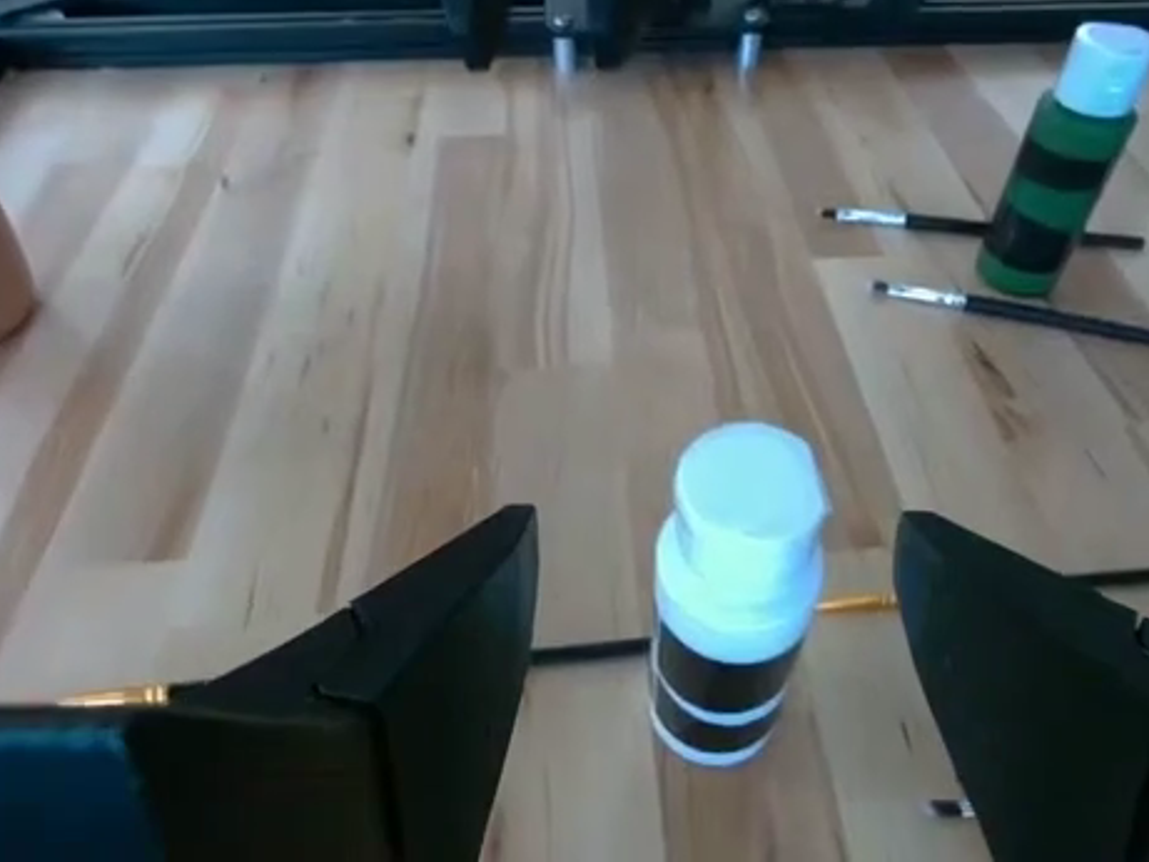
Q: What does the green bottle at [1082, 118] measure across?
A: Best guess: 3.2 centimetres.
Q: Exceeds 2 centimetres in width: the tiny white-capped bottle at [738, 561]?
A: Yes.
Q: What's the distance between the tiny white-capped bottle at [738, 561] and the green bottle at [1082, 118]?
A: About 23.1 centimetres apart.
Q: Need the farther of the tiny white-capped bottle at [738, 561] and the green bottle at [1082, 118] from the camera.
A: The green bottle is the farther one.
